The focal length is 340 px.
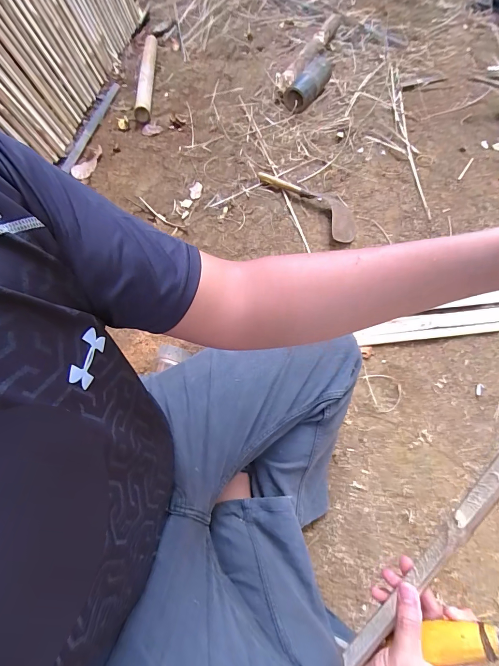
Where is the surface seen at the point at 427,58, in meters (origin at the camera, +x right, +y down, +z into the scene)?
(0.777, -1.197, 1.502)

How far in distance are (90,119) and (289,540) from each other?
1.59 m

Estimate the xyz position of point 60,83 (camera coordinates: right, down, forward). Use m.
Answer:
(-0.702, -0.925, 1.277)

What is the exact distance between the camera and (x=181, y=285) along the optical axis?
0.986 feet

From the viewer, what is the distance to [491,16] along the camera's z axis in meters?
1.65

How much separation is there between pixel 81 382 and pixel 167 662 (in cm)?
38.4

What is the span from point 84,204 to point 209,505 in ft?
1.50

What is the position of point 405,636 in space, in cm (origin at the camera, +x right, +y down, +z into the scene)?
(14.3, 27.7, 31.5)

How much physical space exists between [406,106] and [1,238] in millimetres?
1642

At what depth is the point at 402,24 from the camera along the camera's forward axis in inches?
64.76

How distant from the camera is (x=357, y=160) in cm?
121.7

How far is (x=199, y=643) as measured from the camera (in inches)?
16.76

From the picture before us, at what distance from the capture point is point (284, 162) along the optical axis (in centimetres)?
122.7

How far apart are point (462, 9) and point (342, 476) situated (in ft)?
7.36

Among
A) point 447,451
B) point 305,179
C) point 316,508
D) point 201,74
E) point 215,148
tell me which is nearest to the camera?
point 316,508

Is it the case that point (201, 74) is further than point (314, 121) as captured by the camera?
Yes

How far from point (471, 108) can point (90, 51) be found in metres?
1.59

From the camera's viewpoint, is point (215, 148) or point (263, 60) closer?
point (215, 148)

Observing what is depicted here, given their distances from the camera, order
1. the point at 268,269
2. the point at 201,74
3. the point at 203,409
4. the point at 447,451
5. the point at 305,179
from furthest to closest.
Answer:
1. the point at 201,74
2. the point at 305,179
3. the point at 447,451
4. the point at 203,409
5. the point at 268,269

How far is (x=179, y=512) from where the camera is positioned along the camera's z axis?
477mm

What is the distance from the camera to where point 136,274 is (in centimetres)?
28.2

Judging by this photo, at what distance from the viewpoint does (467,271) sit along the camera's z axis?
278 mm

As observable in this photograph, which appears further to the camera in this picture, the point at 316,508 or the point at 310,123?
the point at 310,123
